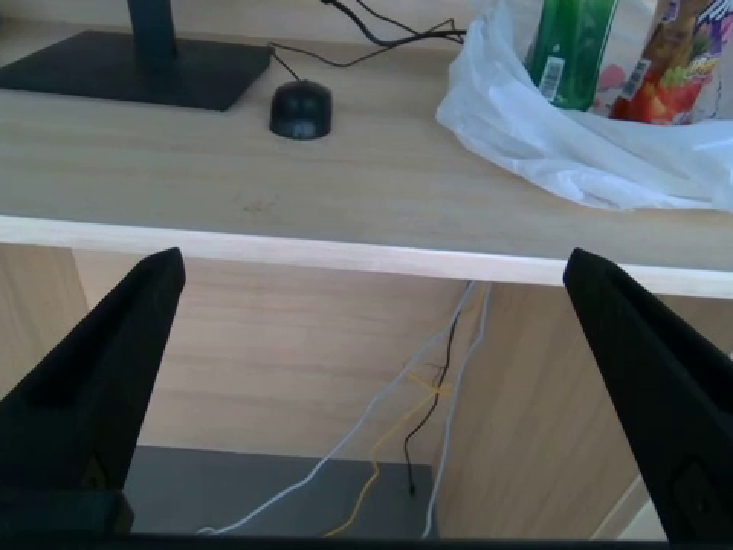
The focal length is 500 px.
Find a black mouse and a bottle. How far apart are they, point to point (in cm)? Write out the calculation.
Black mouse: at (303, 98), depth ≈ 39.2 cm
Bottle: at (564, 60), depth ≈ 41.0 cm
Gap across the image ≈ 22.0 cm
Depth gap = 41.0 − 39.2 = 1.8 cm
Straight-line distance = √(gap across the image² + depth gap²) = √(22.0² + 1.8²) = 22.1 cm
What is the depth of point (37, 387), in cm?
8.2
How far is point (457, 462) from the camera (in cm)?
95.2
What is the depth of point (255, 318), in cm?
91.0
